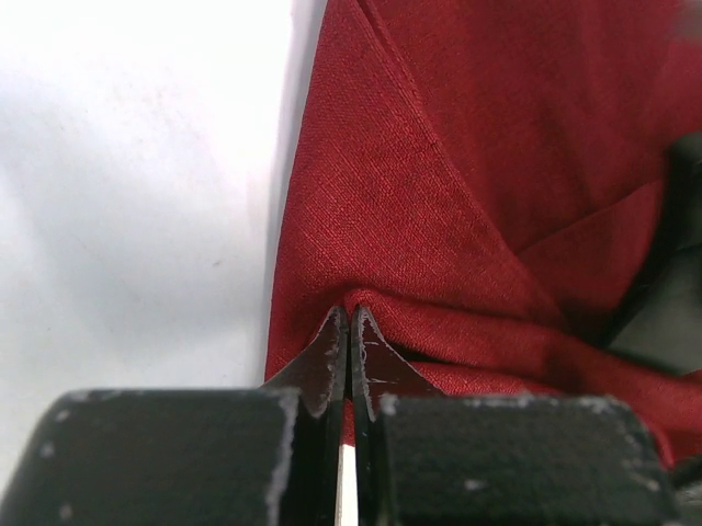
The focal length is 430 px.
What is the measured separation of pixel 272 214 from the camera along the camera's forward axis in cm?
14.1

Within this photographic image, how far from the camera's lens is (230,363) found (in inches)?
5.56

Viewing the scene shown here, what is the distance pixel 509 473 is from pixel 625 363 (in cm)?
19.1

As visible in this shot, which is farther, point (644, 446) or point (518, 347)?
point (518, 347)

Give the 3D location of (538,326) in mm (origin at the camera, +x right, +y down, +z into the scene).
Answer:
(80, 28, 184)

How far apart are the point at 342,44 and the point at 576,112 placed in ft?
0.356

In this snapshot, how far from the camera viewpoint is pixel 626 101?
191mm

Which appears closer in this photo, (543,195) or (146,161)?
(146,161)

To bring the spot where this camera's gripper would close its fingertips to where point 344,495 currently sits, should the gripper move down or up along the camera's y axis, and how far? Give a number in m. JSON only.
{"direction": "down", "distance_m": 0.033}

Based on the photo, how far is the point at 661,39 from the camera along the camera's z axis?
0.193 m

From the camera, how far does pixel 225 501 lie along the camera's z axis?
28mm

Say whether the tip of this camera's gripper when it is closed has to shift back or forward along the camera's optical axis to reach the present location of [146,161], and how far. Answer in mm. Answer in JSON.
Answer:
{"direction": "back", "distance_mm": 25}

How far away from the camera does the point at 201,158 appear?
131 mm

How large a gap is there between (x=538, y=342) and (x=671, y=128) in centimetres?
12.4

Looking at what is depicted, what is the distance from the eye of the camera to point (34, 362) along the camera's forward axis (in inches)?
4.70

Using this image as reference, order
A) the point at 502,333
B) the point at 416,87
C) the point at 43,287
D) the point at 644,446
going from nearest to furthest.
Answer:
the point at 644,446, the point at 43,287, the point at 416,87, the point at 502,333

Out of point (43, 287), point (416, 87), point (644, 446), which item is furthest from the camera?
point (416, 87)

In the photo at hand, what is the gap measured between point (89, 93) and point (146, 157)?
2.2cm

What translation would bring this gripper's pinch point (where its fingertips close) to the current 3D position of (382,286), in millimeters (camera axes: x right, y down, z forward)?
(13, -9, 8)

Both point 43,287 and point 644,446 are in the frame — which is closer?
point 644,446

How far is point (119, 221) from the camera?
0.124 metres

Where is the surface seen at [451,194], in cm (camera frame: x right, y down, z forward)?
(3.8, -2.6, 16.3)

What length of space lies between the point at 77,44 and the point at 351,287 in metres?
0.108

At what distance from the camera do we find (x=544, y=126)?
17.9cm

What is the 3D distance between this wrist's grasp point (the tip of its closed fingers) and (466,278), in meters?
0.054

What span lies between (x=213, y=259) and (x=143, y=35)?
0.221 ft

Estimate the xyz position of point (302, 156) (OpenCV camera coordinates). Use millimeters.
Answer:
(-17, -36, 143)
